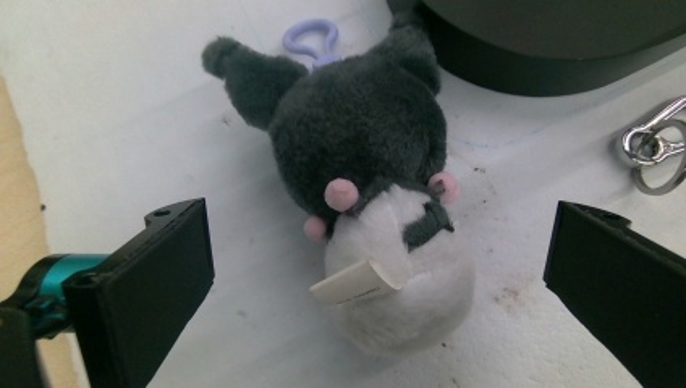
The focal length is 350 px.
lens-to-plush toy seen at [368, 186] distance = 10.6 centimetres
Euclidean the lilac plastic clip seen at [313, 39]–the plush toy seen at [368, 186] = 10.8 centimetres
estimated 3D distance, point [162, 109] to point [327, 101] = 10.8 centimetres
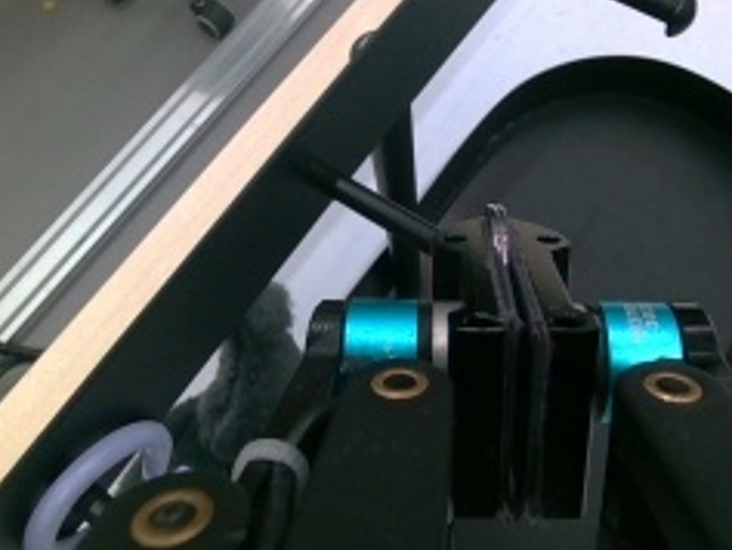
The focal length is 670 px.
lens-to-point [647, 125] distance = 31.4 centimetres
Euclidean point [372, 291]–point [356, 78] = 16.6 centimetres
estimated 3D distance, point [579, 134] to point [647, 125] = 3.4 centimetres
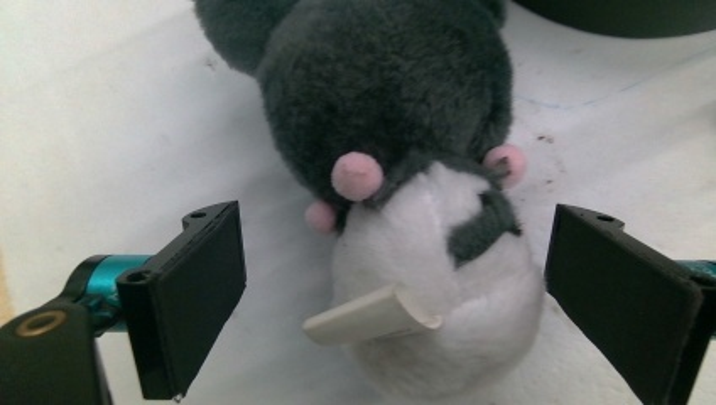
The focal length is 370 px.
lens-to-plush toy seen at [406, 193] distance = 7.2 centimetres
Euclidean the plush toy seen at [406, 193]–point [367, 333] = 2.7 centimetres
estimated 3D distance, point [125, 382] to point [431, 186] = 12.7 centimetres
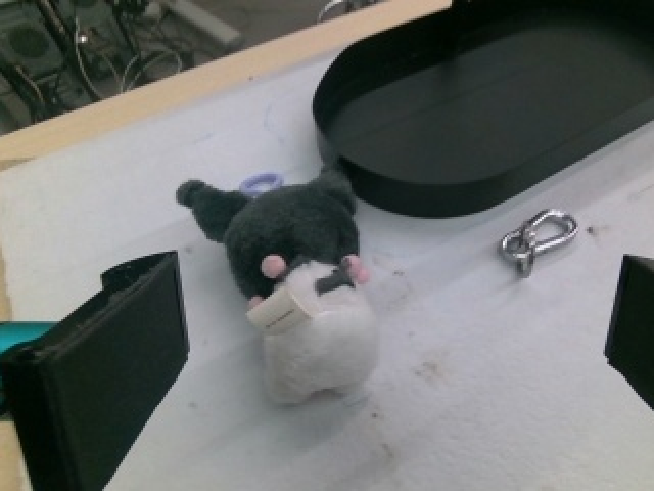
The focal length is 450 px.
lens-to-point [438, 166] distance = 28.1 centimetres
Euclidean the plush toy seen at [301, 285]–point [319, 101] = 15.9 centimetres
estimated 3D distance, point [538, 352] to point [152, 459] = 18.4 centimetres
